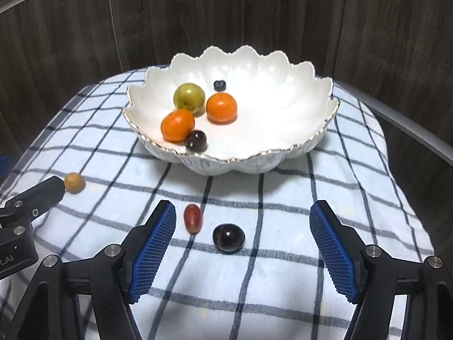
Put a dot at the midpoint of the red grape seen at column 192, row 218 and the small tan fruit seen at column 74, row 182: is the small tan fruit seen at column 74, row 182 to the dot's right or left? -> left
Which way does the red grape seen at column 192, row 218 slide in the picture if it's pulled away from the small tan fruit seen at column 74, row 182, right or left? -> right
